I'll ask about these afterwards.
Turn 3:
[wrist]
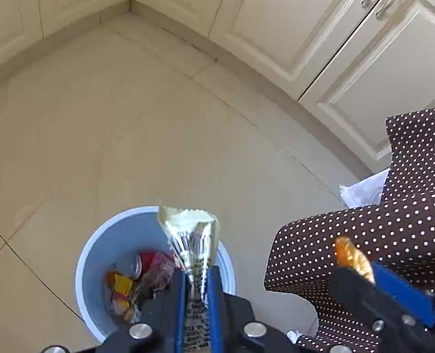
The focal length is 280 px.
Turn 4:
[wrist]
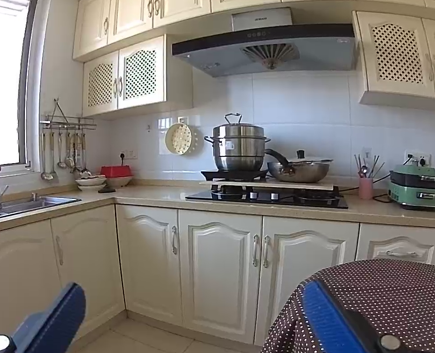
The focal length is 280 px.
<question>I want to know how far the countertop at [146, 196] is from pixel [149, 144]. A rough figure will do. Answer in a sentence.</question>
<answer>It's about 69 centimeters.</answer>
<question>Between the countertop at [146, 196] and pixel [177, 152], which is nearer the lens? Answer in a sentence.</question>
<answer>It looks like the countertop at [146, 196] is nearer.</answer>
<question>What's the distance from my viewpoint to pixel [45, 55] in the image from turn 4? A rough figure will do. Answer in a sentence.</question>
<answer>Its depth is about 153 centimeters.</answer>
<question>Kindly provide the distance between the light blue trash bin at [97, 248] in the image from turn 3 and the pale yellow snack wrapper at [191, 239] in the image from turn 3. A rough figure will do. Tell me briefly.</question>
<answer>approx 33 centimeters</answer>
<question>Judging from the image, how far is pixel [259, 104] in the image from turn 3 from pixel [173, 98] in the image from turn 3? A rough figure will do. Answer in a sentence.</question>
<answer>That's roughly 32 centimeters.</answer>
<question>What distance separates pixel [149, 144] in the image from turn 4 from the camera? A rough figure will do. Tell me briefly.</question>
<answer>Approximately 203 centimeters.</answer>
